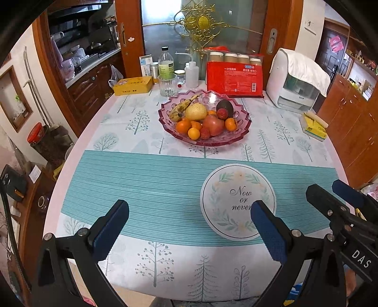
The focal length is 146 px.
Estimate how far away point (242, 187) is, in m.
0.349
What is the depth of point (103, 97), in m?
1.439
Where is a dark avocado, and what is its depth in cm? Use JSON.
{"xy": [225, 107], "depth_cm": 42.2}
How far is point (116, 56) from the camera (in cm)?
144.5
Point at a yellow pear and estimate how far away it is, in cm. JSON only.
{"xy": [196, 110], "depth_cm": 42.1}
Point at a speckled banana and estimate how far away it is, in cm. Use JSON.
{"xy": [180, 109], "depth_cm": 43.0}
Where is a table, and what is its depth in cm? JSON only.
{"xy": [78, 146], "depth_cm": 42.1}
